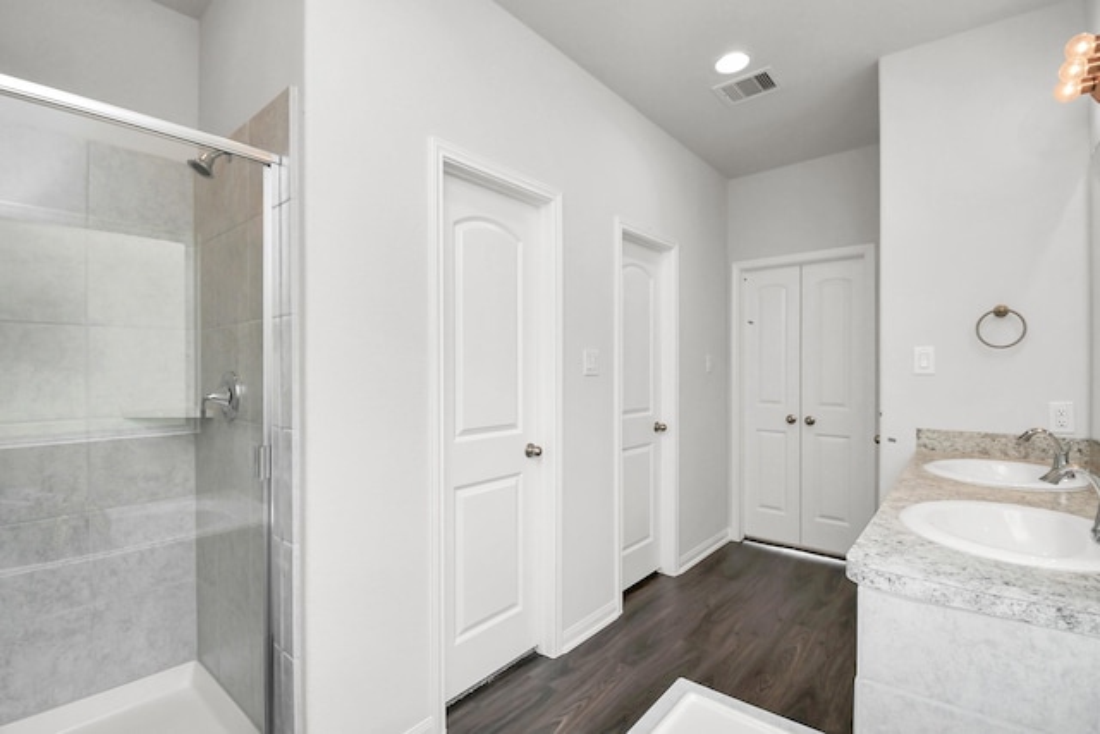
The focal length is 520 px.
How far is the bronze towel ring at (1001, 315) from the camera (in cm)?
218.9
